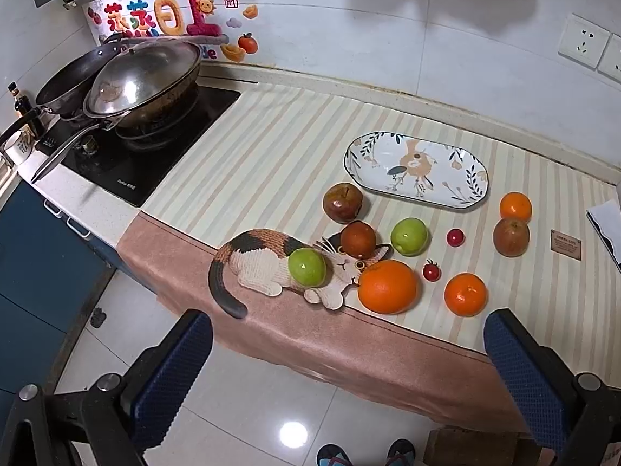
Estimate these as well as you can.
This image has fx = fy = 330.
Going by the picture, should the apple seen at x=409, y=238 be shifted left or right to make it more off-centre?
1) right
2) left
1)
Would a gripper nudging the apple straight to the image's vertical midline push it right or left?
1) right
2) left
2)
